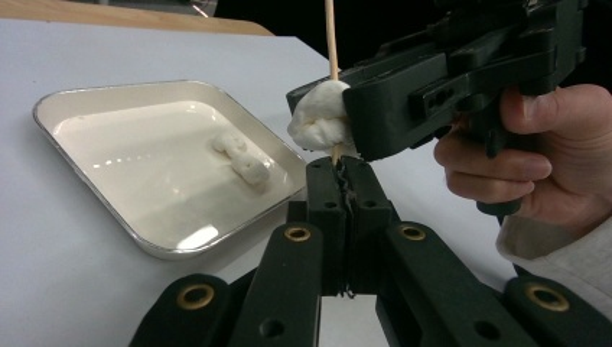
- Estimate depth: point 461,220. Roughly is fine.
- The distance between the camera and point 461,220 comes out to 36 cm.
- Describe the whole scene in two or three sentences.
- A black gripper at the bottom of the view holds an upright wooden stick, while a second black gripper in a person's hand reaches in from the right to a soft white lump on the stick. To the left, a shiny pale tray with a few small white lumps in it rests on a white surface. The background at the upper right is dark.
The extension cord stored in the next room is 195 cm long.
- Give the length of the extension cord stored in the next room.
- 195 cm
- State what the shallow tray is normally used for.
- It is normally used for holding or carrying food or small items.
- Quick one: depth of the shiny white tray at 65,101? Roughly is fine.
- From the lens, the shiny white tray at 65,101 is about 21 cm away.
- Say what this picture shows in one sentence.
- Two black grippers, one of them held by a person, are at a thin wooden stick with a soft white lump on it, beside a tray on a white surface.
- depth of point 160,155
Roughly is fine.
- The image puts point 160,155 at a depth of 23 cm.
- Find the depth of point 221,210. Roughly is fine.
- From where the picture was taken, point 221,210 is about 22 cm away.
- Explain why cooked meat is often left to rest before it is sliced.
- Resting helps the meat keep more of its juices when it is cut.
